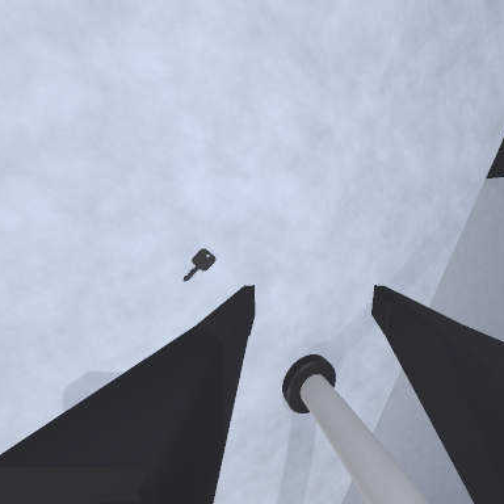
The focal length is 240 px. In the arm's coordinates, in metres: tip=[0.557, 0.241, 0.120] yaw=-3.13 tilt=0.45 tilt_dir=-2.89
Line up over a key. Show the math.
Key: at (201, 263)
Where the gripper would land: (231, 246)
Error right in the image ≈ -0.037 m
Error up in the image ≈ -0.018 m
Image right, in the arm's axes = (cos(yaw), sin(yaw)) = (cos(-3.13), sin(-3.13)) = (-1.000, -0.012)
Image up, in the arm's axes = (-sin(yaw), cos(yaw)) = (0.012, -1.000)
Move = error right × image right + error up × image up = -0.037 × (-1.000, -0.012) + (-0.018) × (0.012, -1.000) = (0.037, 0.018) m
Target = tip + move = (0.557, 0.241) + (0.037, 0.018) = (0.594, 0.259) m
Distance to move = √(0.037² + 0.018²) = 0.041 m
Lined up to begin with (within 0.02 m)? 0.041 ≥ 0.02, so no
